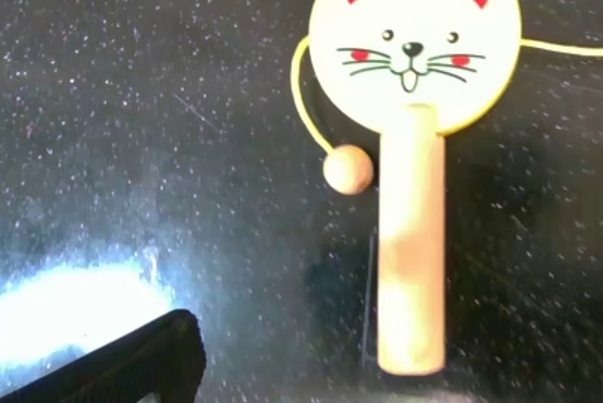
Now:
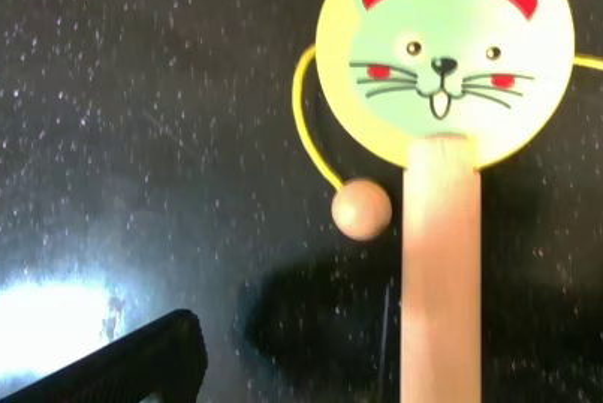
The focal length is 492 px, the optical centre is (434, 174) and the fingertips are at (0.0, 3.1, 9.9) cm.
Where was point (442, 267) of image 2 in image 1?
[410, 214]
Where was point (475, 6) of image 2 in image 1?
out of view
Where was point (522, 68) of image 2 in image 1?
[476, 49]
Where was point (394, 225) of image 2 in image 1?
[374, 182]
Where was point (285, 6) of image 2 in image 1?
[285, 3]
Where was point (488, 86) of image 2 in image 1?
[448, 64]
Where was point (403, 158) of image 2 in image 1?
[379, 125]
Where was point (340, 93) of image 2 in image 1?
[329, 74]
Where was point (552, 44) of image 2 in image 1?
[502, 28]
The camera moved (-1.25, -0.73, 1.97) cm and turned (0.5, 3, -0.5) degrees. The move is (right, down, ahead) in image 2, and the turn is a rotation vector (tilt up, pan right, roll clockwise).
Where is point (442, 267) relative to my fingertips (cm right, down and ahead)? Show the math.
Same point in image 1: (410, 214)
Lens distortion: small
Corrected for the turn = (410, 214) rotated by (-0.5, -3, 0.5) degrees = (384, 218)
Shift in x = 384 - 442 = -58 px
Pixels from centre = 384 - 434 = -50 px
Depth = (focal length * move right - pixels from centre * move ahead) / shift = (492 * (-1.25) - (-50) * 1.97) / (-58) = (-615 - (-98.5)) / (-58) = -516.5 / (-58) = 8.9 cm
Right of the camera = (x - centre x) * depth / focal length = (442 - 434) * 8.9 / 492 = 0.1 cm
Down from the camera = (y - centre y) * depth / focal length = (267 - 174) * 8.9 / 492 = 1.7 cm
Offset = (right, down, depth) - fingertips = (0.1, 1.7, 8.9) - (0.0, 3.1, 9.9) = (0.1, -1.4, -1.0) cm
Would closing now pinch that exact spot? maybe
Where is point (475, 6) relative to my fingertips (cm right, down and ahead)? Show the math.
Same point in image 1: out of view, so can't triangulate
Depth by eye ~ 9.4 cm
Right of the camera = (x - centre x) * depth / focal length = (475 - 434) * 9.4 / 492 = 0.8 cm
Down from the camera = (y - centre y) * depth / focal length = (6 - 174) * 9.4 / 492 = -3.2 cm
Offset = (right, down, depth) - fingertips = (0.8, -3.2, 9.4) - (0.0, 3.1, 9.9) = (0.8, -6.3, -0.5) cm
Would closing now pinch that exact spot? no
